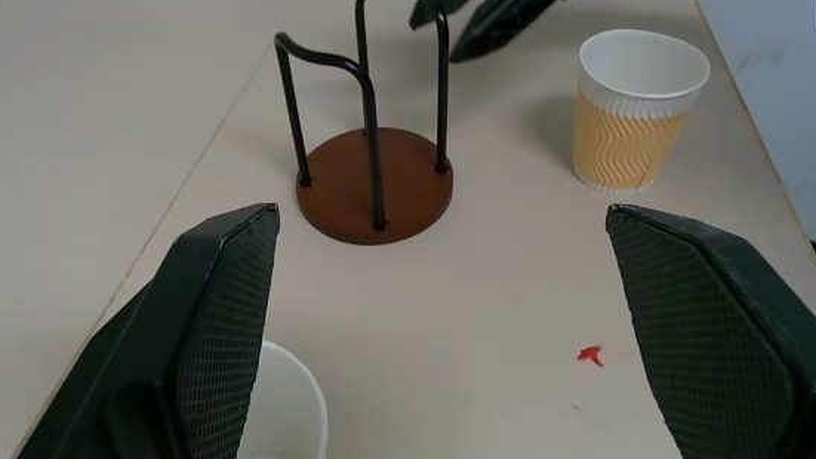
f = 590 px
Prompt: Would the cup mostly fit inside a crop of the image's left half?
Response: no

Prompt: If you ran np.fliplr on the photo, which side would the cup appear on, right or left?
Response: left

